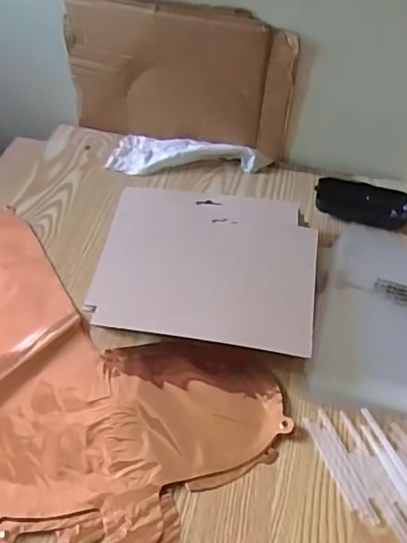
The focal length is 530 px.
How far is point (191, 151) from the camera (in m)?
0.66
